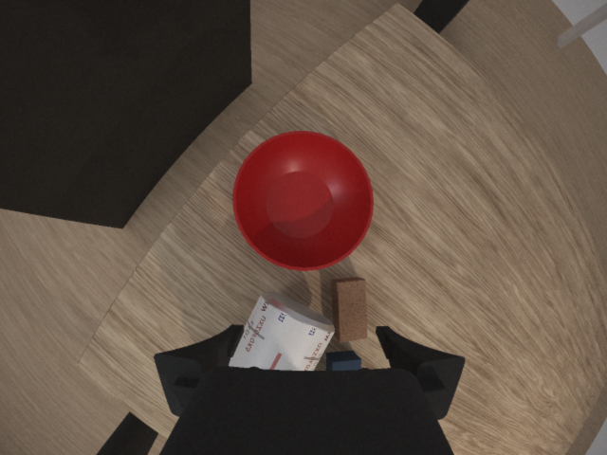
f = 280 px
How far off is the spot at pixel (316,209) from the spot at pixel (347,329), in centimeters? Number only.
12.5

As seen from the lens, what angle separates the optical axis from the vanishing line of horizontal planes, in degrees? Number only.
81

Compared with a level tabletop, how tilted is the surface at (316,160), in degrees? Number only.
45

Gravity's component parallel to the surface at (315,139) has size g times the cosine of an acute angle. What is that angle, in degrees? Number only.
25

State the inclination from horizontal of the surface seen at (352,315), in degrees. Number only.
0

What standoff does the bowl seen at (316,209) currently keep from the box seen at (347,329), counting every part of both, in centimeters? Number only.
2.3

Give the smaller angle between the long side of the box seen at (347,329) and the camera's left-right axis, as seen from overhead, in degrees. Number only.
86

